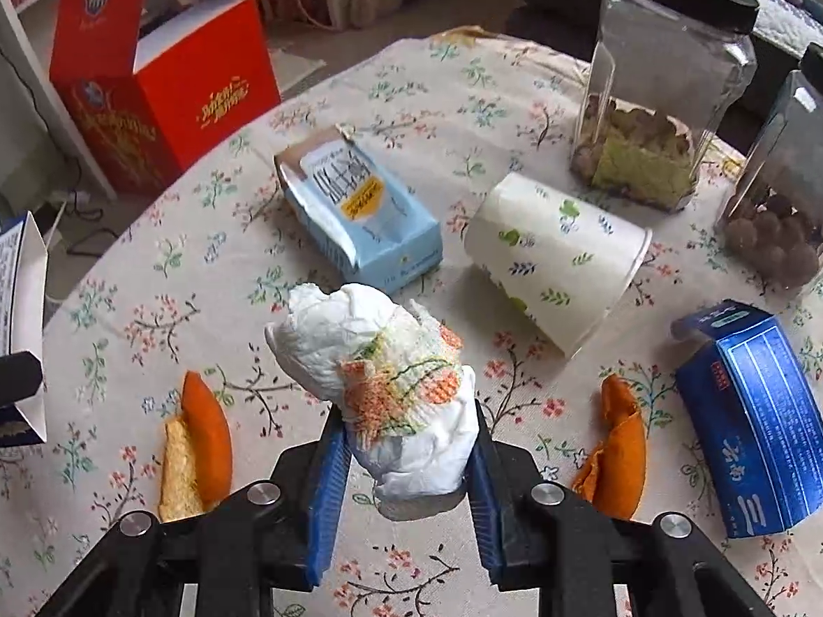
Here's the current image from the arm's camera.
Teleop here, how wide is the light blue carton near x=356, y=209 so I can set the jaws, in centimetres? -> 6.0 cm.
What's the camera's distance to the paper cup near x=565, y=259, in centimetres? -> 19.9 cm.
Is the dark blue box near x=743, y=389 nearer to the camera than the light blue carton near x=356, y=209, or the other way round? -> The dark blue box.
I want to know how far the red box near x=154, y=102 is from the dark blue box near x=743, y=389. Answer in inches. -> 26.1 in.
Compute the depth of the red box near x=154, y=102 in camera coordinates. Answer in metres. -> 0.453 m.
